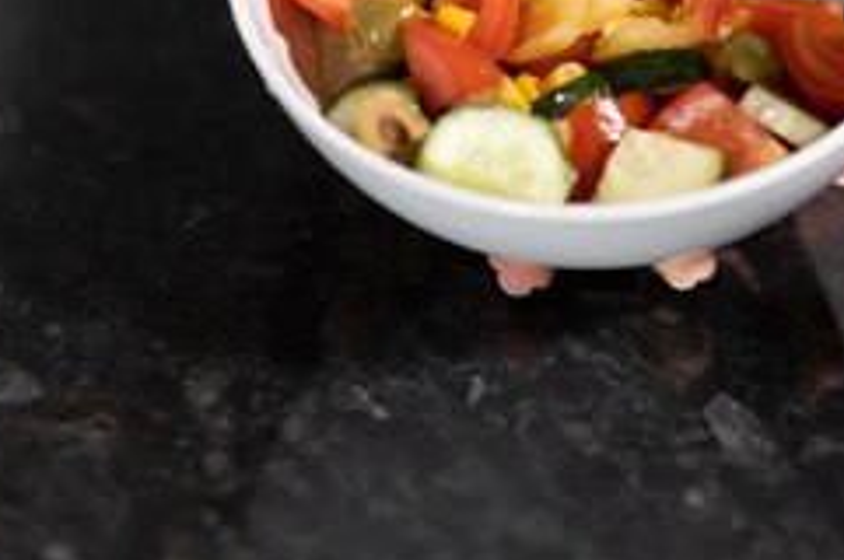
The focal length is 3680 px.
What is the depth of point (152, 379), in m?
0.84
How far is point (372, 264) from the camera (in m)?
0.88
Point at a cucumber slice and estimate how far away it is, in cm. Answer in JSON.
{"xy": [499, 155], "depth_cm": 80.2}
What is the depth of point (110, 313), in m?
0.86
